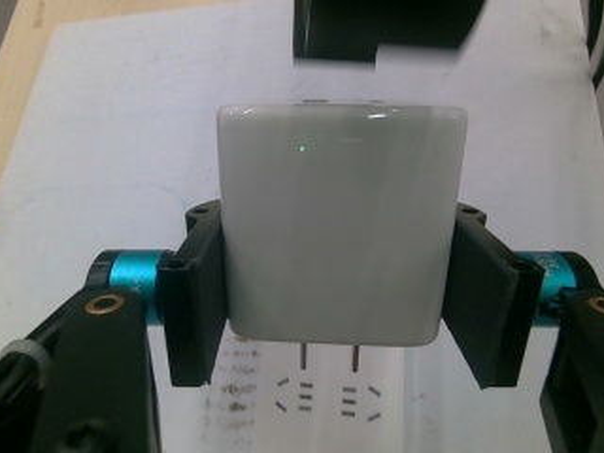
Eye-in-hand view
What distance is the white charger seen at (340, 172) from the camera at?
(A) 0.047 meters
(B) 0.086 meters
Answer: (B) 0.086 meters
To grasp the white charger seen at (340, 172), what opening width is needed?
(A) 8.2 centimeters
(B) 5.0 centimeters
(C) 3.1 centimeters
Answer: (B) 5.0 centimeters
